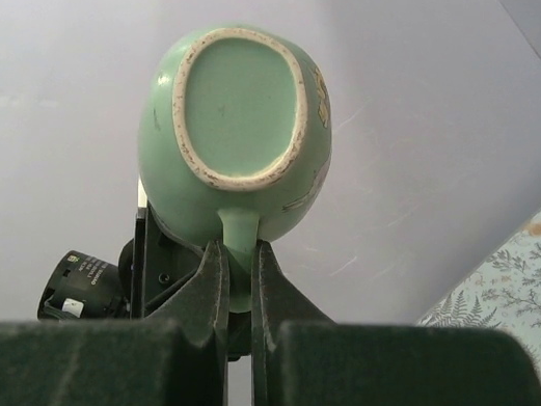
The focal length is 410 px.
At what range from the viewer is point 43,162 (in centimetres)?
60.6

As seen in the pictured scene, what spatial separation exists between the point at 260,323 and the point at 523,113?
2.581 ft

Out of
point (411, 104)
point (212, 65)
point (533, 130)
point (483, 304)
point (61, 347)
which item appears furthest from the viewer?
point (533, 130)

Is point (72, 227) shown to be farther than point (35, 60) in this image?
Yes

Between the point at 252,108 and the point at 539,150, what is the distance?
77.0 centimetres

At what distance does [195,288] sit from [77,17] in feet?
2.018

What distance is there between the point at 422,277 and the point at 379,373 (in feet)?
2.510

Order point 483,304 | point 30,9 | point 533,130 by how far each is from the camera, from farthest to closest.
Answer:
point 533,130 > point 483,304 > point 30,9

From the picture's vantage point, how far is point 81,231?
0.635m

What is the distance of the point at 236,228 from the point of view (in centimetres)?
13.5

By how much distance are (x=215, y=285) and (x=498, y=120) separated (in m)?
0.743

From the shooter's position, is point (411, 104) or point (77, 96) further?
point (411, 104)

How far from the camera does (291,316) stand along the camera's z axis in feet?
0.272

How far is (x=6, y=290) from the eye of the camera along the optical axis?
63.5 centimetres

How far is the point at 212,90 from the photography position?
0.125m

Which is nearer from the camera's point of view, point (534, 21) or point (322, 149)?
point (322, 149)

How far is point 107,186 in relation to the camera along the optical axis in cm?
62.7

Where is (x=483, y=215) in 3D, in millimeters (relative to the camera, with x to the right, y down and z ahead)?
(374, 22, 736)

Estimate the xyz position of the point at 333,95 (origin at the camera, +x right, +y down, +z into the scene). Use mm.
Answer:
(100, -172, 653)

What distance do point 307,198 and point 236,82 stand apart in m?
0.045

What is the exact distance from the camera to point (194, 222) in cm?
14.4

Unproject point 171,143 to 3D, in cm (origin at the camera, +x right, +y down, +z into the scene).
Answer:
(-3.1, -1.9, 12.7)

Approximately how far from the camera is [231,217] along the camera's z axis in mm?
135
